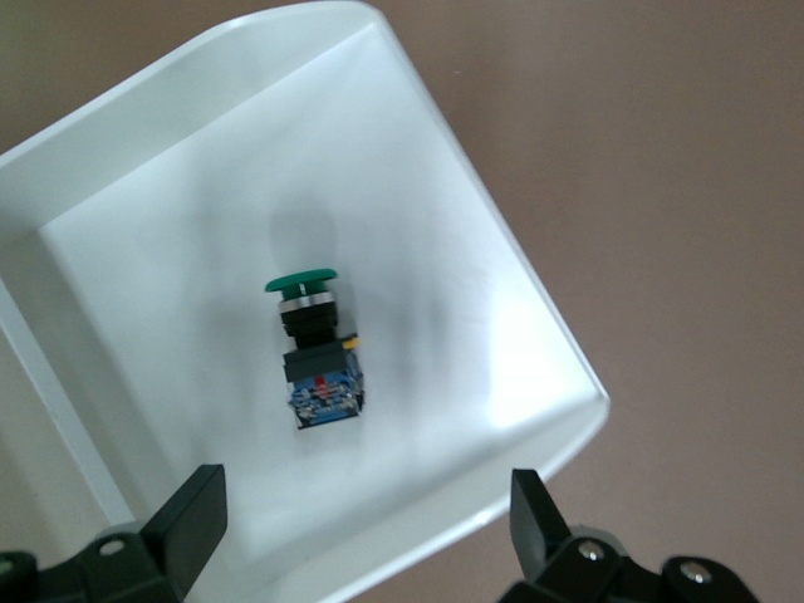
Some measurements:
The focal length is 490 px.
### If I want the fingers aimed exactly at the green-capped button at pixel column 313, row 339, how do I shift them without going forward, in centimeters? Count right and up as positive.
(-3.5, 3.1)

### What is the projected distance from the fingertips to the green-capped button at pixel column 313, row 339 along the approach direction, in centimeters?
9.1

